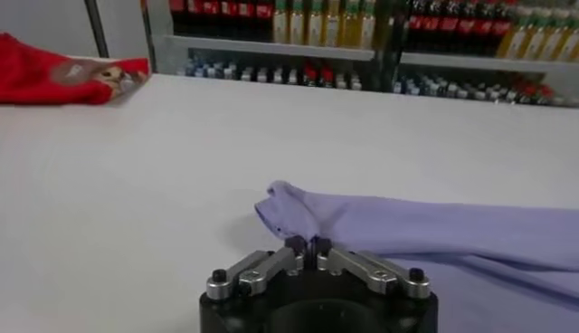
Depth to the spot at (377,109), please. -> The camera is 49 cm from the spot at (377,109).
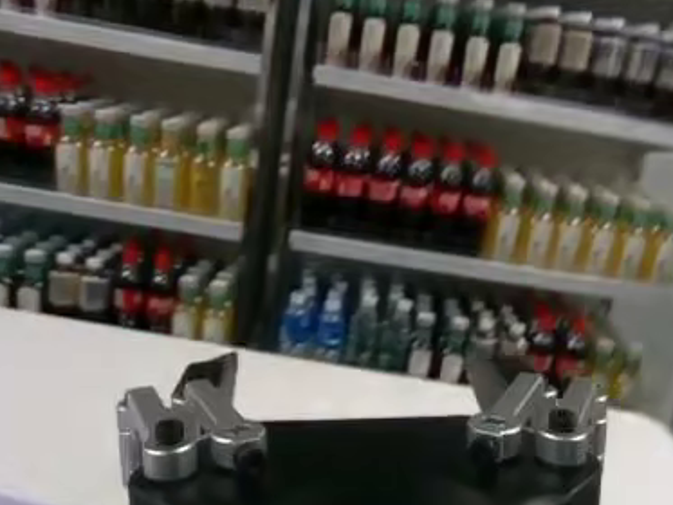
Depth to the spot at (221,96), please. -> The camera is 159 cm from the spot at (221,96).
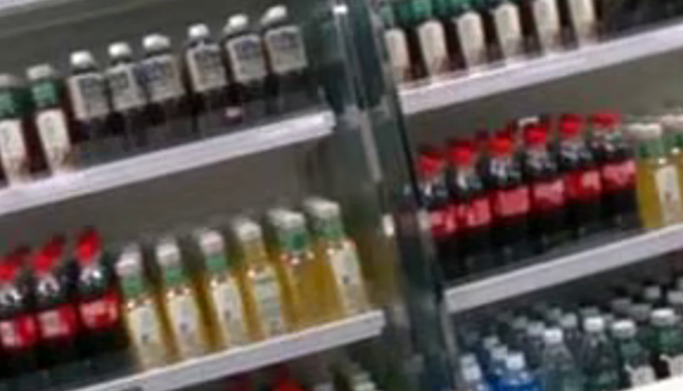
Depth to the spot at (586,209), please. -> The camera is 149 cm from the spot at (586,209).
